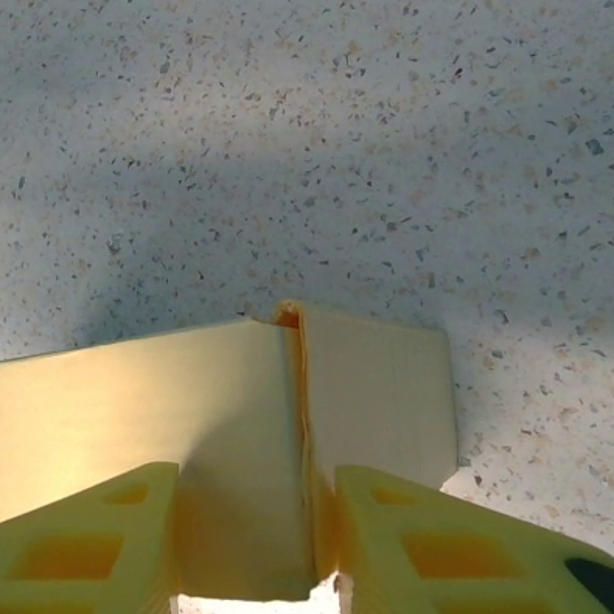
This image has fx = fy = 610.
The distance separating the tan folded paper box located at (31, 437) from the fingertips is 44 millimeters.
